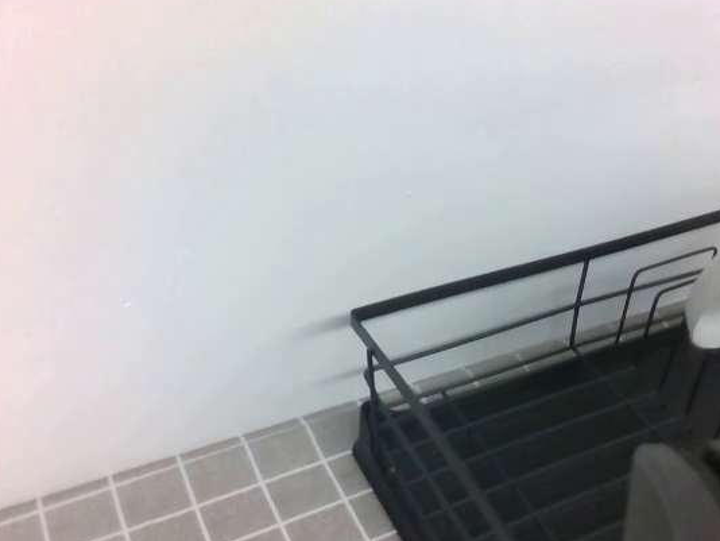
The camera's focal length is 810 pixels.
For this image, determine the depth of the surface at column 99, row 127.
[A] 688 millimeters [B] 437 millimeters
B
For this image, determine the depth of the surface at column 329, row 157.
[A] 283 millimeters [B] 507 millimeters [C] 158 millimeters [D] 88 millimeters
B
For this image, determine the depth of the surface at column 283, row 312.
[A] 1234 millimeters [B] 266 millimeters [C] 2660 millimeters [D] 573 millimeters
D
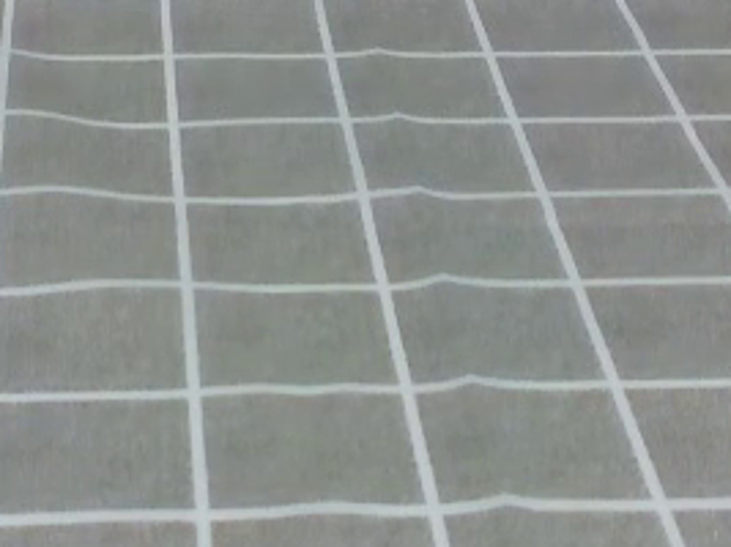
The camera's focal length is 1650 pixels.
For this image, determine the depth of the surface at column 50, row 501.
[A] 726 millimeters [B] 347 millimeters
B
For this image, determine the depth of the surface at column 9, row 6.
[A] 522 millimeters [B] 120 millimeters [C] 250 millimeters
A
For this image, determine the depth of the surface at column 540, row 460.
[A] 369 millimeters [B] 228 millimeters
A
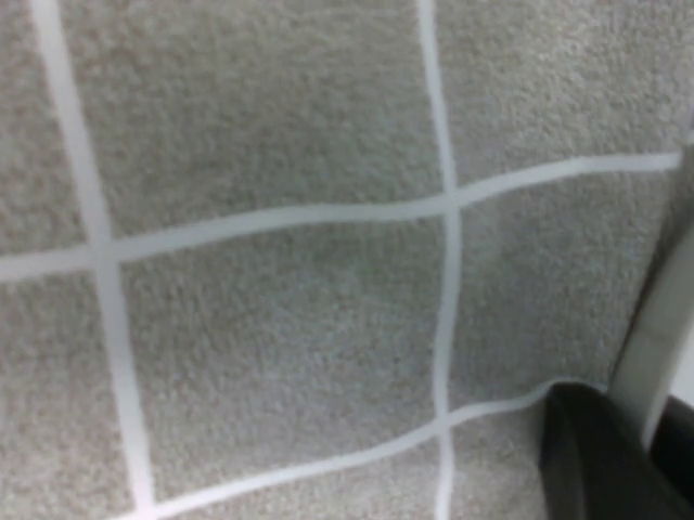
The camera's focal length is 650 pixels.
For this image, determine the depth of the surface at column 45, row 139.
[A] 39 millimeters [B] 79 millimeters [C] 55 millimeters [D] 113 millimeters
B
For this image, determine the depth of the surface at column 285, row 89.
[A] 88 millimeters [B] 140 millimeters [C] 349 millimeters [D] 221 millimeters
A
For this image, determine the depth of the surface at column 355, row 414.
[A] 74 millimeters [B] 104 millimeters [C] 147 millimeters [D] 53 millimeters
B
